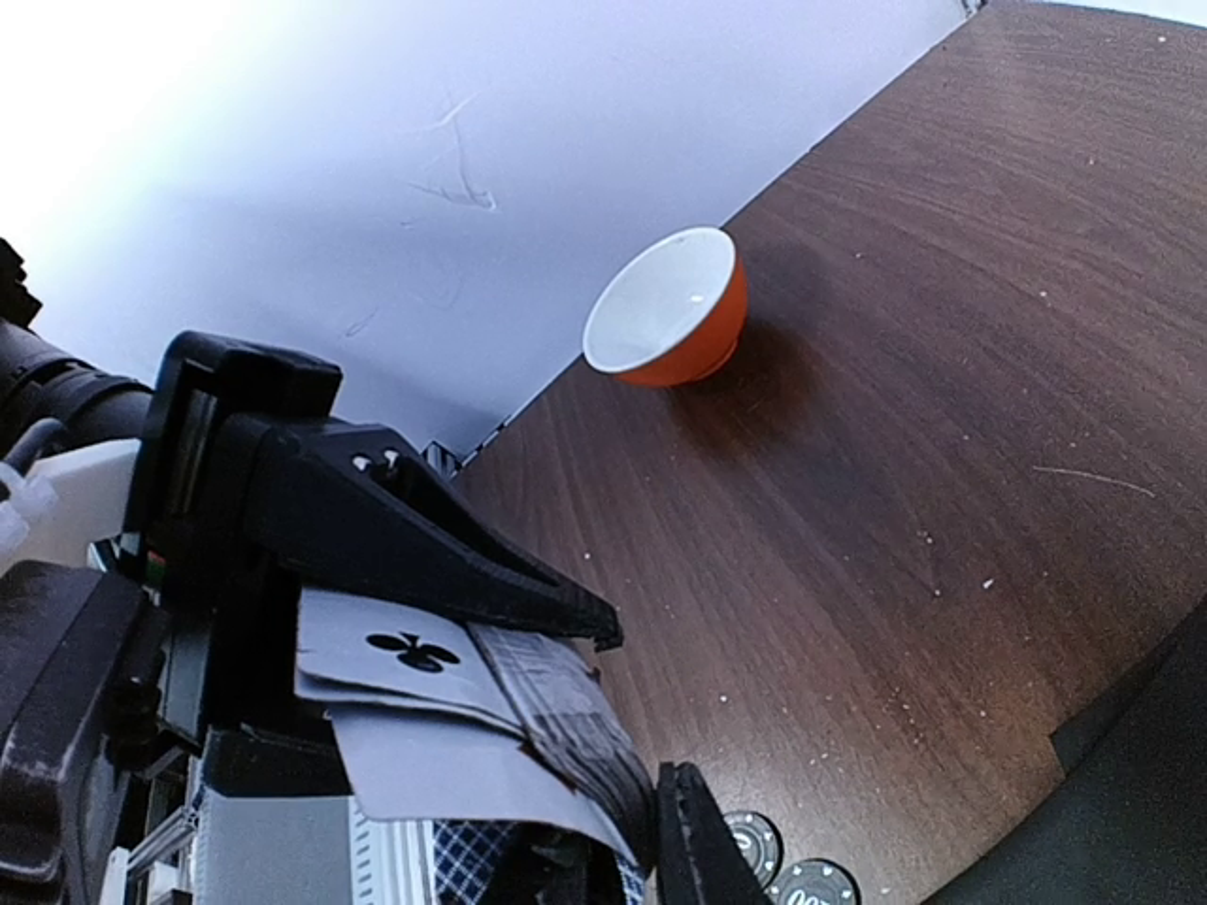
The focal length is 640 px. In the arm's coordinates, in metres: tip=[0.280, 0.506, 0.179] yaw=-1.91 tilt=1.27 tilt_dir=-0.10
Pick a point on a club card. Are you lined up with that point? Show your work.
Club card: at (366, 641)
Where the gripper would land if lowered vertically: (622, 792)
Error right in the picture ~ -0.020 m
Error up in the picture ~ 0.018 m
Picture right, in the arm's axes = (cos(yaw), sin(yaw)) = (cos(-1.91), sin(-1.91)) = (-0.333, -0.943)
Picture up, in the arm's axes = (-sin(yaw), cos(yaw)) = (0.943, -0.333)
Move = error right * picture right + error up * picture up = -0.020 * (-0.333, -0.943) + 0.018 * (0.943, -0.333) = (0.024, 0.013) m
Target = tip + move = (0.280, 0.506) + (0.024, 0.013) = (0.304, 0.519) m
Distance to move = sqrt(0.024**2 + 0.013**2) = 0.027 m
Lined up (within 0.02 m)? 0.027 >= 0.02, so no
